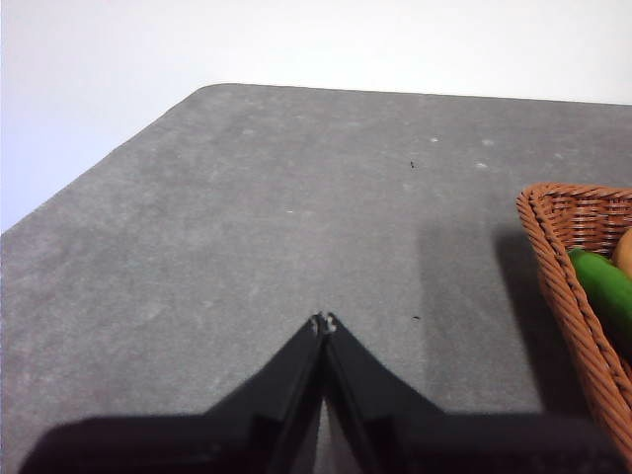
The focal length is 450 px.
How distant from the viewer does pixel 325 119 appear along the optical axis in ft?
2.01

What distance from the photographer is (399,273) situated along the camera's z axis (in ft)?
1.12

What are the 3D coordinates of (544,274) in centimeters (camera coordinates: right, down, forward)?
(12.2, 2.0, 24.9)

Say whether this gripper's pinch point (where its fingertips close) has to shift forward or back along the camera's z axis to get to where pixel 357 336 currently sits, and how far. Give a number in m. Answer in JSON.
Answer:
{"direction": "forward", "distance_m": 0.155}

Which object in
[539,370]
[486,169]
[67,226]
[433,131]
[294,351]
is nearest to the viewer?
[294,351]

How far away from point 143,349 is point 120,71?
0.62 m

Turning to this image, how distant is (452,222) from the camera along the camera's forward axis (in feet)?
1.32

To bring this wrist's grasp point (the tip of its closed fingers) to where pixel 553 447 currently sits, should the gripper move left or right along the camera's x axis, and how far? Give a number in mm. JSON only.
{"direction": "right", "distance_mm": 27}

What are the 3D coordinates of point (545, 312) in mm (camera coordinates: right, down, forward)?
(152, 51, 308)

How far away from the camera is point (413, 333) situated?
0.951ft

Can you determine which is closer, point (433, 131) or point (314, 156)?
point (314, 156)

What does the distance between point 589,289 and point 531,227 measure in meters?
0.05

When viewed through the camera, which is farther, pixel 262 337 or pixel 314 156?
pixel 314 156

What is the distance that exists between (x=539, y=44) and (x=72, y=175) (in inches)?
32.78

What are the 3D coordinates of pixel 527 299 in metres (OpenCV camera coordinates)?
(0.144, 0.044, 0.319)

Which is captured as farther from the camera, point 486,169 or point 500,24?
point 500,24

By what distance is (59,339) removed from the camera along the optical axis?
28.0 cm

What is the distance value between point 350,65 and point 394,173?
298mm

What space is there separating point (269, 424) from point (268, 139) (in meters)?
0.51

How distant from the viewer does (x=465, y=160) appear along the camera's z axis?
510 millimetres

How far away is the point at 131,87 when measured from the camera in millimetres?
756

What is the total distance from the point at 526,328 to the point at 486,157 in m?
0.27

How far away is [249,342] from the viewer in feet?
0.92

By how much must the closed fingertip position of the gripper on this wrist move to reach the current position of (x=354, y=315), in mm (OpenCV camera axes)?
(21, 26, 170)

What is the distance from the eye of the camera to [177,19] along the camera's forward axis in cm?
69.1

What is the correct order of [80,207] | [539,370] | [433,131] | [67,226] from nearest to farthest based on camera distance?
[539,370] < [67,226] < [80,207] < [433,131]

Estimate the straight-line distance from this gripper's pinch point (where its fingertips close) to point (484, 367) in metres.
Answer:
0.17
